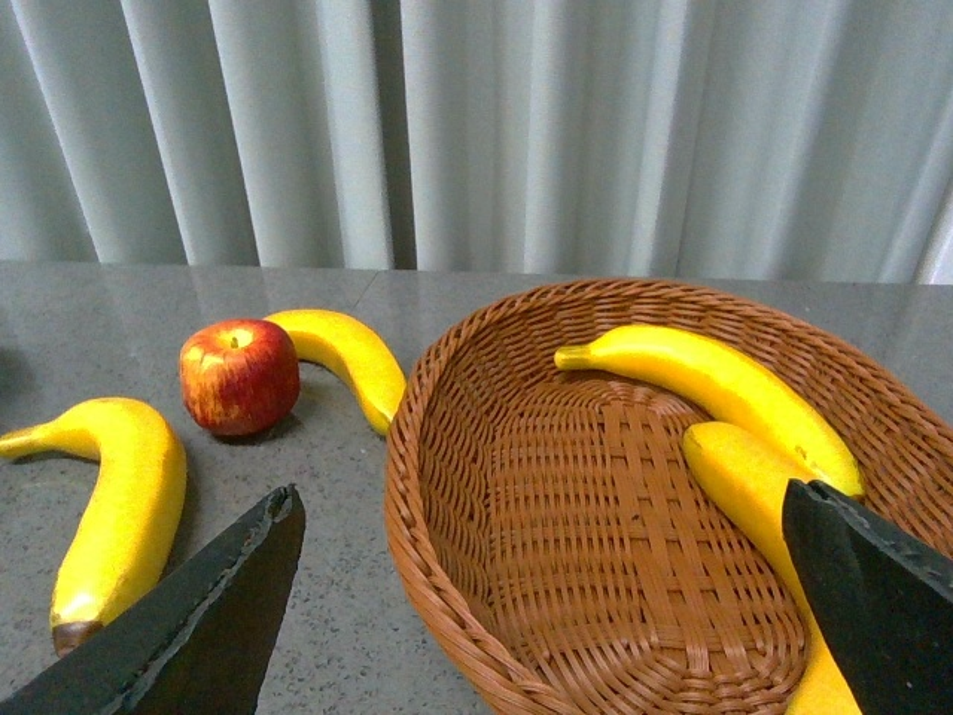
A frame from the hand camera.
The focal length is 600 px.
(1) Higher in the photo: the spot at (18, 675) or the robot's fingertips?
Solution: the robot's fingertips
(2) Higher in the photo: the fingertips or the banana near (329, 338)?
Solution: the banana near (329, 338)
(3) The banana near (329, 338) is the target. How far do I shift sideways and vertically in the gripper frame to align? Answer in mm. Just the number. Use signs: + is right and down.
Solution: [-114, 126]
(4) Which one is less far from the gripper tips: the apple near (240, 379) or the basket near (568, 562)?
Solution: basket
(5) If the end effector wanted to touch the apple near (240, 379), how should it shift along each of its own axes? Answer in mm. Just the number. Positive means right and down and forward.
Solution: [-149, 113, 223]
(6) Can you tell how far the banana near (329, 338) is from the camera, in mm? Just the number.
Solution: 423
